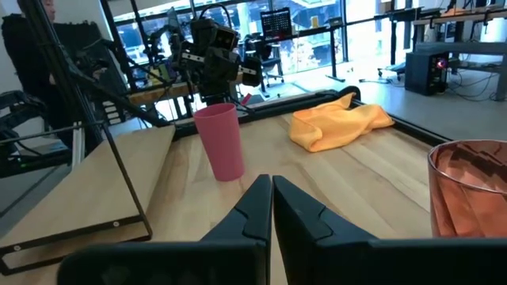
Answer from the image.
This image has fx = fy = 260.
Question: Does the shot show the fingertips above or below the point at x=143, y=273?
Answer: Above.

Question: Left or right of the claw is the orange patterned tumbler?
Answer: Right.

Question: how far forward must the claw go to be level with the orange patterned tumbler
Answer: 12.4 cm.

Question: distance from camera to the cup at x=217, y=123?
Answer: 43.0 cm.

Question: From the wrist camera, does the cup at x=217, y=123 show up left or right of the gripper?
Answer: Left.

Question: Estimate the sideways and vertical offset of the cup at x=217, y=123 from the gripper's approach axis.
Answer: Left by 6.8 cm; down by 6.7 cm.

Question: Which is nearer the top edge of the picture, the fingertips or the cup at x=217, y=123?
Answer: The cup at x=217, y=123.

